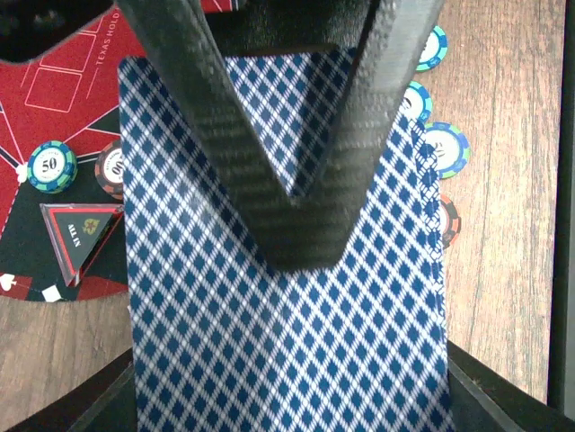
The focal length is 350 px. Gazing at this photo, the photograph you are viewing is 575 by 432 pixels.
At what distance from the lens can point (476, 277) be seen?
22.0 cm

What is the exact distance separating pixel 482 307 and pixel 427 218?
0.180 m

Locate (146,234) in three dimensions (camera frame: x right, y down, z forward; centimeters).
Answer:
(-2.9, 0.3, 6.9)

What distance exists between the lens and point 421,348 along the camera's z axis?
68 mm

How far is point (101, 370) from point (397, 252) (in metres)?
0.063

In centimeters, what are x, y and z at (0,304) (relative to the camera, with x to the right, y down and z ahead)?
(-22.5, 6.6, 26.9)

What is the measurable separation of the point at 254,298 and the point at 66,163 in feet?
0.874

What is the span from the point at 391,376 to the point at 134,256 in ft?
0.181

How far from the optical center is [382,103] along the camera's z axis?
0.061m

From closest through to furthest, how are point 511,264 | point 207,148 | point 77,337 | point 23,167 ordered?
point 207,148, point 511,264, point 77,337, point 23,167

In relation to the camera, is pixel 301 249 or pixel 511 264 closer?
pixel 301 249

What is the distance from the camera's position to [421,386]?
67mm

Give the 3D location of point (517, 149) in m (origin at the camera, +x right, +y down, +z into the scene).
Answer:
(0.149, -0.046, 0.230)

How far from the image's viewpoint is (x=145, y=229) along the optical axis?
0.070 meters

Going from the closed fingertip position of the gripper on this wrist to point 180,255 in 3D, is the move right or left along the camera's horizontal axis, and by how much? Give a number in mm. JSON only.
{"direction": "left", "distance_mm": 22}

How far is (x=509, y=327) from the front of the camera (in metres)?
0.212

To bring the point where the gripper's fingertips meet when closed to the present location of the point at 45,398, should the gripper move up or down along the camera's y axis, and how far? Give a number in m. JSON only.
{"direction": "down", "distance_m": 0.094}

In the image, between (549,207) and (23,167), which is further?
(23,167)

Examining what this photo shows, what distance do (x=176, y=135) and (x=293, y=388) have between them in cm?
5.5

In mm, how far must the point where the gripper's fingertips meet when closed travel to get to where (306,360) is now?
28

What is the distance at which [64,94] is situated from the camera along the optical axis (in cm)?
29.3

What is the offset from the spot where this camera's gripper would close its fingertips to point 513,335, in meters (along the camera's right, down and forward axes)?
(0.134, 0.035, 0.116)

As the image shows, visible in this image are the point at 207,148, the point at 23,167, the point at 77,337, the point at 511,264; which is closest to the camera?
the point at 207,148

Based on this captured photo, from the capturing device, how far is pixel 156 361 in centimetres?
6.7

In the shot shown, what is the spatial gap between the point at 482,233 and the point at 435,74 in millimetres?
116

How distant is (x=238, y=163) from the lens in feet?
0.210

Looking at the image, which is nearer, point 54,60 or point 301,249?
point 301,249
